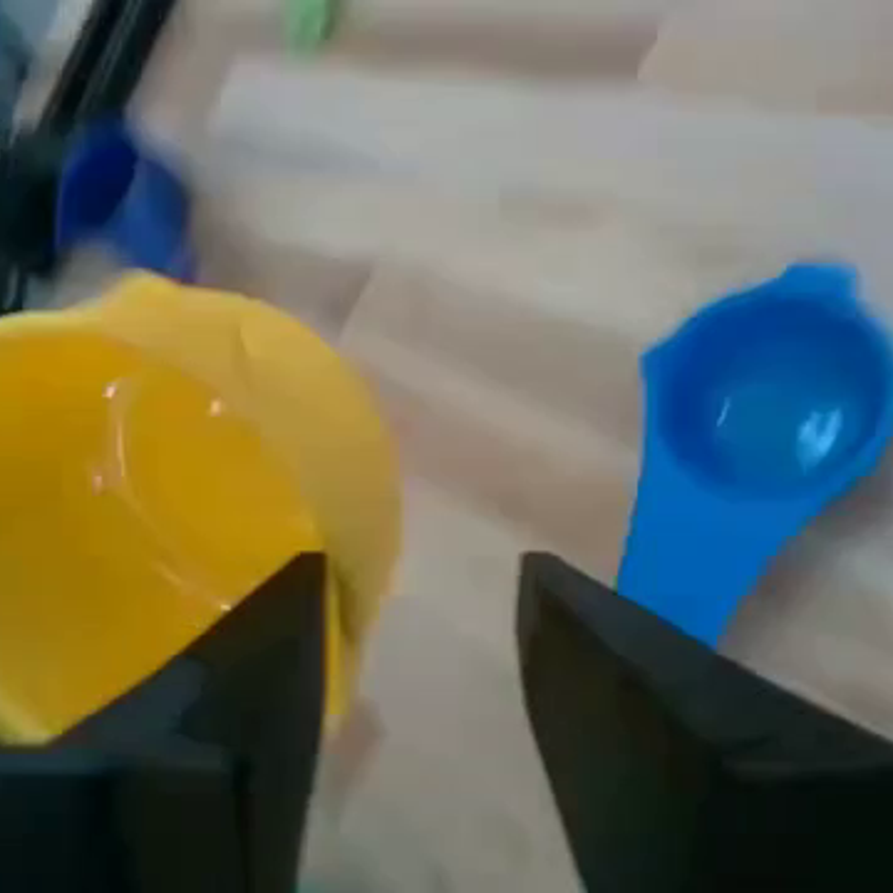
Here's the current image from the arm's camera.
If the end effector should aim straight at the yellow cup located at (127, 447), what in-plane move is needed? Left 2.0 in and up 0.2 in.
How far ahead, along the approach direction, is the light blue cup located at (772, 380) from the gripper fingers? ~6.0 in.
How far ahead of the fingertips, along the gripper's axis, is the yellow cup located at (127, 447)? ~1.6 in.
